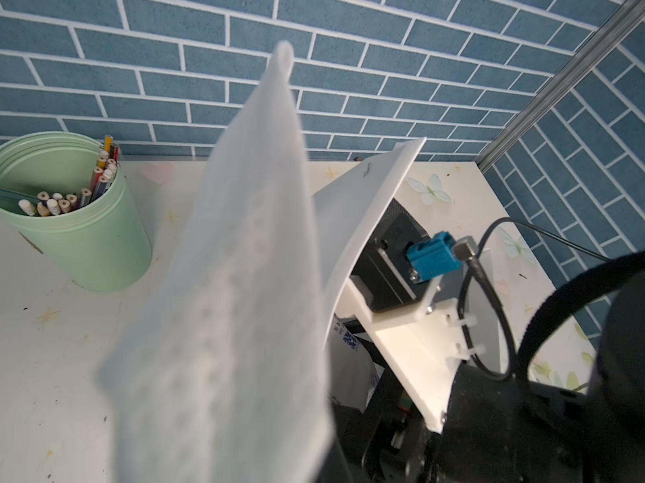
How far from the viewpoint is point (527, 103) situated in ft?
2.319

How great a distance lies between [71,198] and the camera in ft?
0.802

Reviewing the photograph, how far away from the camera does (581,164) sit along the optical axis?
0.647 meters

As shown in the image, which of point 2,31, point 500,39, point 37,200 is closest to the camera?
point 37,200

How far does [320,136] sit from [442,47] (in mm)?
256

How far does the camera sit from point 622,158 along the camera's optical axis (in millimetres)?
593

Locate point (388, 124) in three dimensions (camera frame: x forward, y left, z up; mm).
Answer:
(617, -142, 238)

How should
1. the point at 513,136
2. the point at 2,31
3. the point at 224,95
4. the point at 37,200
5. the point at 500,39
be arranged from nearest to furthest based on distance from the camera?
the point at 37,200 < the point at 2,31 < the point at 224,95 < the point at 500,39 < the point at 513,136

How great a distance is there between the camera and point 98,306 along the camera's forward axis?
1.123 ft

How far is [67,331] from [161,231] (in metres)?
0.171

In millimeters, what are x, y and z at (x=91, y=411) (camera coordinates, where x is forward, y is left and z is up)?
(289, 267, -184)

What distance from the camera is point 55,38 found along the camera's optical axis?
1.052 feet

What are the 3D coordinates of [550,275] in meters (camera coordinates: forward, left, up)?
(0.703, -0.570, -0.083)

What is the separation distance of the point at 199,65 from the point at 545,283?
0.807 m

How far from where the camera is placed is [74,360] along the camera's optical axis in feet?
1.009

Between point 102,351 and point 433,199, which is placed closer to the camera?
point 102,351

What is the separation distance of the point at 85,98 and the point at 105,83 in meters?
0.037

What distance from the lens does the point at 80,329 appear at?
1.062ft

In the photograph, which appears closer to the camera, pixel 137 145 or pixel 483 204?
pixel 137 145

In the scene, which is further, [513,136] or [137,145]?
[513,136]

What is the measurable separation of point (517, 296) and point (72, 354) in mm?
778

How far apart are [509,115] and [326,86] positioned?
0.517 m

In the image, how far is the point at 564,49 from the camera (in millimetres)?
605
